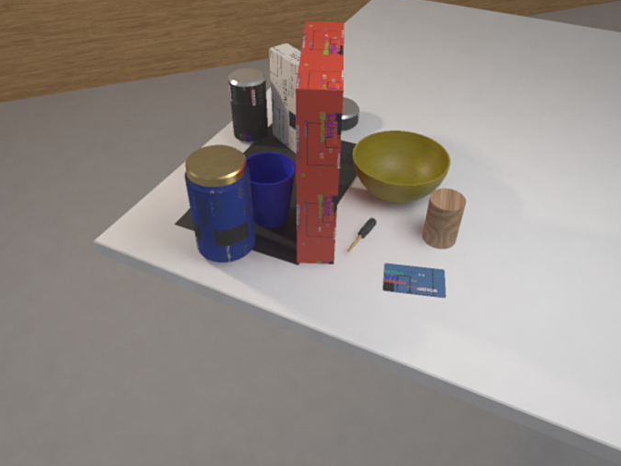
the can seen at 249,104 distance from viewpoint = 944mm
point 389,295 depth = 732mm
the bowl seen at 400,165 observed depth = 934mm
